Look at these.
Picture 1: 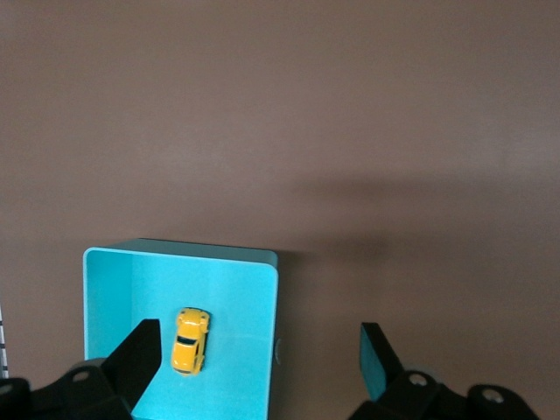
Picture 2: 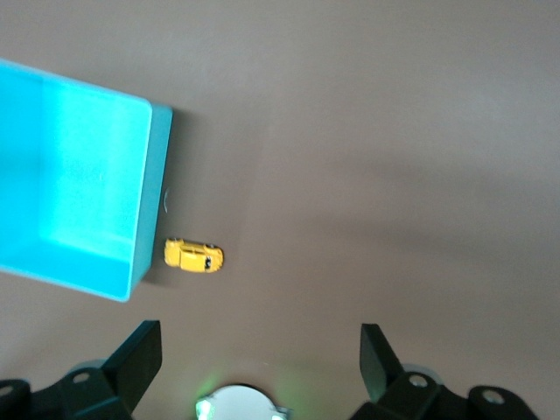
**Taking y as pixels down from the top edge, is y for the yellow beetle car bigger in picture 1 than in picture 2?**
yes

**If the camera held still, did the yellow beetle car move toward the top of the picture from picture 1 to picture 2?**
yes

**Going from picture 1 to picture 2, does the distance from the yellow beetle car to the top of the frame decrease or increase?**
decrease

